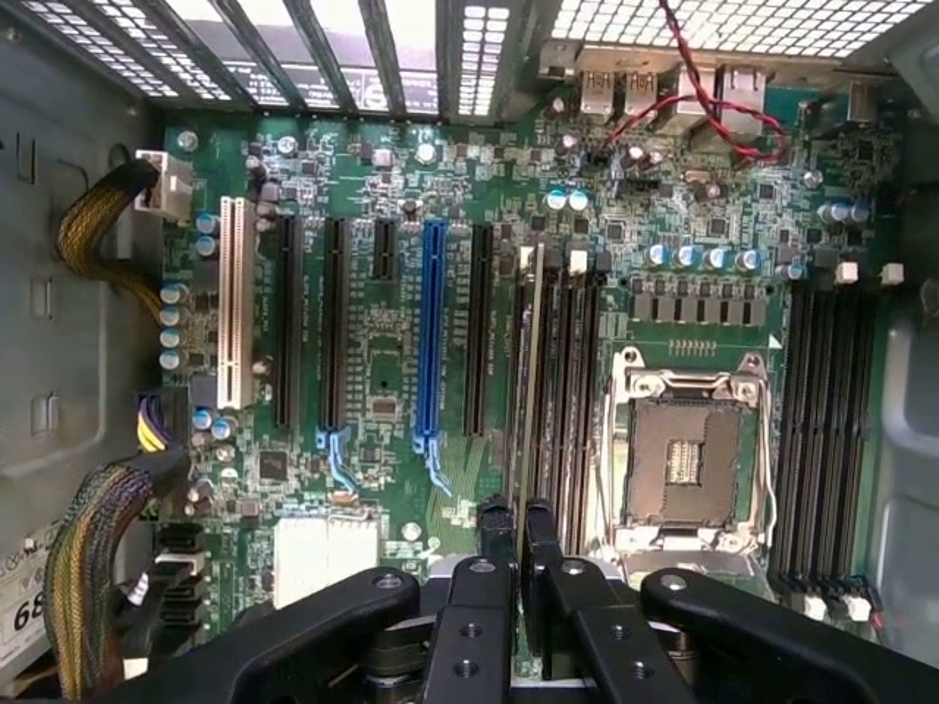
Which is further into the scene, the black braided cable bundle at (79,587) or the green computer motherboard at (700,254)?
the green computer motherboard
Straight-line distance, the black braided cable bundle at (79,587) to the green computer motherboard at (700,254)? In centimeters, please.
25.9 cm
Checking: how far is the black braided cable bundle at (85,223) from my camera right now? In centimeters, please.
17.5 cm
